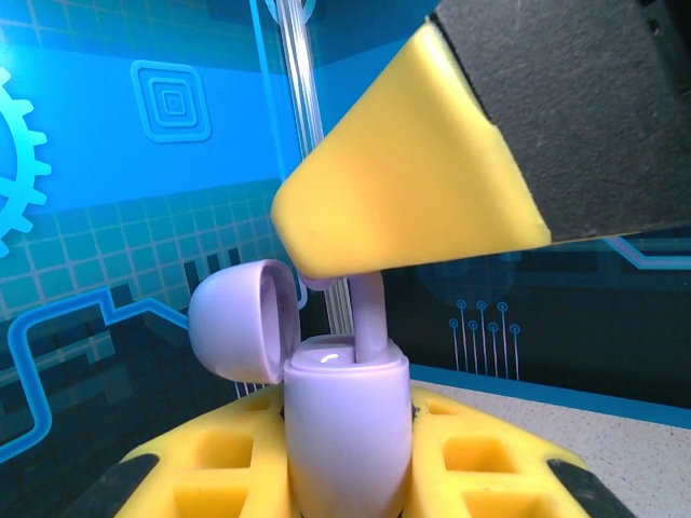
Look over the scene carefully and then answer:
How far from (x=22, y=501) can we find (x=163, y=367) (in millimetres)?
208

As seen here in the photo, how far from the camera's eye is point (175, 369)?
0.629 metres

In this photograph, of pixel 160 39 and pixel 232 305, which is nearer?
pixel 232 305

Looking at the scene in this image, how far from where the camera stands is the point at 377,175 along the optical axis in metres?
0.060

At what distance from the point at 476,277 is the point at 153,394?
1.794 feet

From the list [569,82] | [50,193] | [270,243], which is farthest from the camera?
[270,243]

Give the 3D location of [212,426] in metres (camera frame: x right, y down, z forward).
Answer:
(-0.023, 0.029, 0.072)

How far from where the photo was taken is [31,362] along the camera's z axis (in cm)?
48.6

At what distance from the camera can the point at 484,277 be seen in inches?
28.54

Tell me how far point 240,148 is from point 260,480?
0.726m

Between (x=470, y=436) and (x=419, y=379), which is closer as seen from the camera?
(x=470, y=436)

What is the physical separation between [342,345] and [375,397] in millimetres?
13

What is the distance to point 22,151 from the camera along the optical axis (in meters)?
0.482

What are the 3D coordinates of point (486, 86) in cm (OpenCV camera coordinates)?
(1.8, -2.2, 5.4)

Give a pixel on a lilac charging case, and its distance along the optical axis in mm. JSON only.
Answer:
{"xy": [346, 426], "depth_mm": 59}

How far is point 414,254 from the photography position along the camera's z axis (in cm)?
6.2

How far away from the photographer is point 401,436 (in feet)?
0.205

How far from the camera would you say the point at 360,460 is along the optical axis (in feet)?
0.195
